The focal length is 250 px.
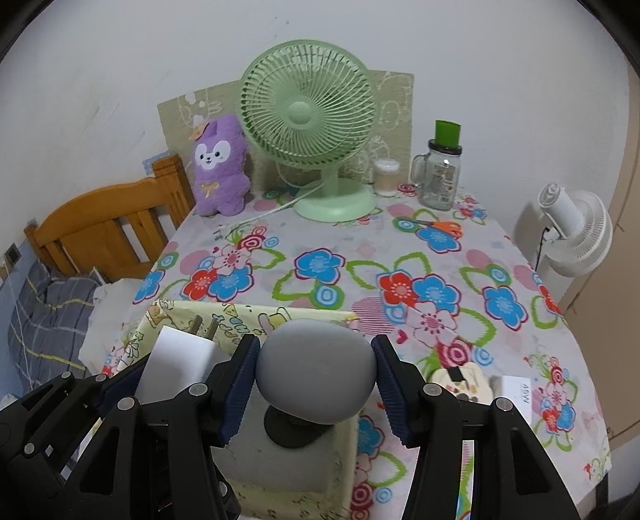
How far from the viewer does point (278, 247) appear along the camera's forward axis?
0.422 m

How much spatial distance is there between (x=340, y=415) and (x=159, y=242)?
752mm

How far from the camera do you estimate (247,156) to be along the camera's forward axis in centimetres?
55.2

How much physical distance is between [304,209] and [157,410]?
0.454 meters

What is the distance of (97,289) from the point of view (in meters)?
0.496

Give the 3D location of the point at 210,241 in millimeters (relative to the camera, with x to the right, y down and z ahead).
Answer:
(-208, -37, 451)

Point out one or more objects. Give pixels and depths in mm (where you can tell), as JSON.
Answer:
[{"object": "white card", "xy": [519, 394]}, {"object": "adapter", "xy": [177, 361], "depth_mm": 103}, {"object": "flowered tablecloth", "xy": [325, 262], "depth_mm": 381}]

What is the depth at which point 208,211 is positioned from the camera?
516mm

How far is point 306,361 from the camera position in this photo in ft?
0.328

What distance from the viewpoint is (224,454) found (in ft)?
0.566

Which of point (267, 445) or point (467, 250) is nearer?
point (267, 445)

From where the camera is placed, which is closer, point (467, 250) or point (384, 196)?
point (467, 250)

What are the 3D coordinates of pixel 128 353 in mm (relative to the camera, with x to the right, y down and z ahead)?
(-166, 78, 163)

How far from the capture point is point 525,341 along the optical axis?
0.241 metres

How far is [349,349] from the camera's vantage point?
10.2 centimetres

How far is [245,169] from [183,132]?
189 millimetres

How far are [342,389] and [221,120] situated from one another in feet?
1.865

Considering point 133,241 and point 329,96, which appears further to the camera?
point 133,241
